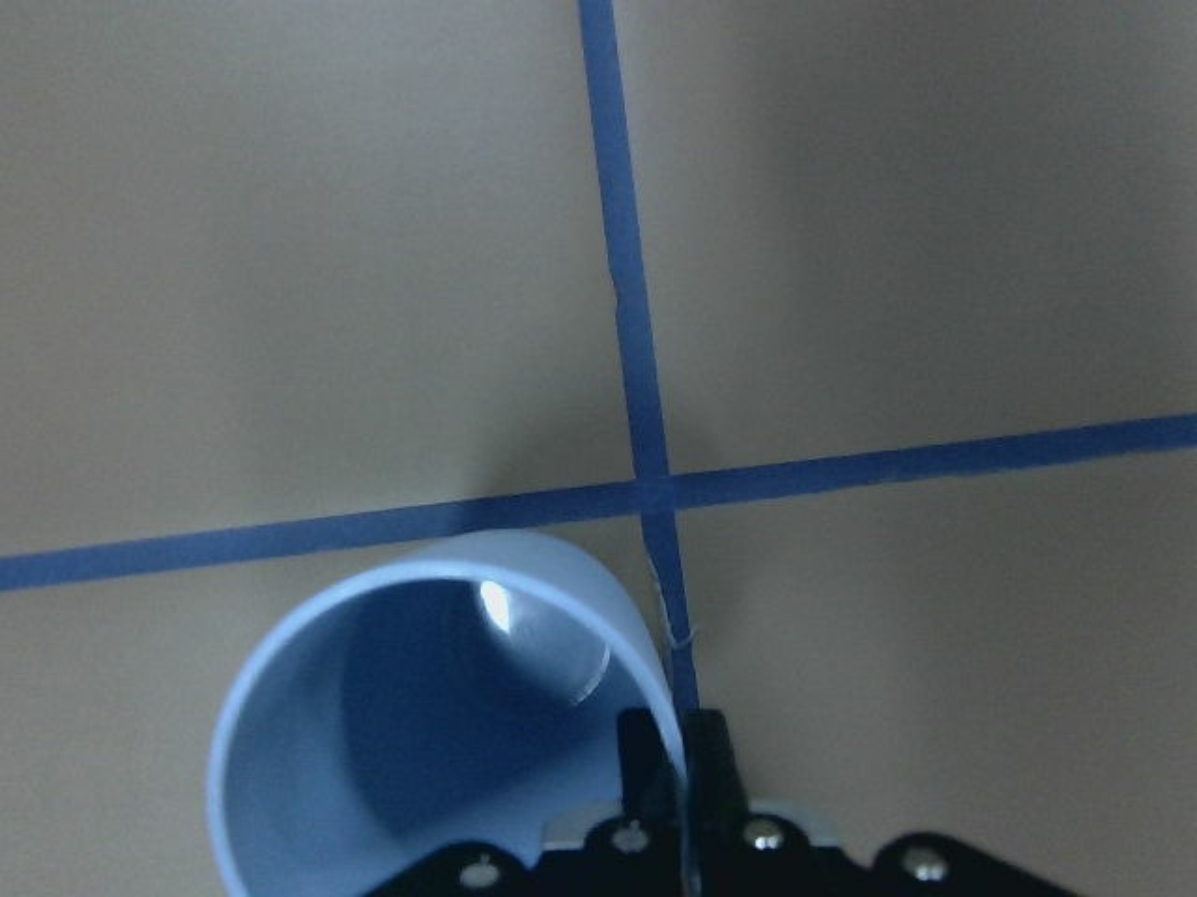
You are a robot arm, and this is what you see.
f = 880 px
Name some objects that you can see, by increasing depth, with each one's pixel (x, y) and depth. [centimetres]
blue tape: [717, 488], 25.5 cm
blue tape: [618, 499], 25.8 cm
blue tape: [685, 684], 26.0 cm

